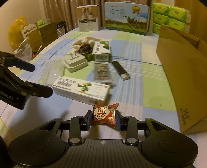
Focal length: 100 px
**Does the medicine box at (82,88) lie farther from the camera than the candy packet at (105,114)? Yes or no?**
Yes

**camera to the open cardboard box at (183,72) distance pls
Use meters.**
0.147

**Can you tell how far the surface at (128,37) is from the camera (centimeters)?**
45.2

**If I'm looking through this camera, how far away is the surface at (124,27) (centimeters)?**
50.0

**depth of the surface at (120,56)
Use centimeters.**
31.8

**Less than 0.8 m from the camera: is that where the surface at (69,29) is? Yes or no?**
No

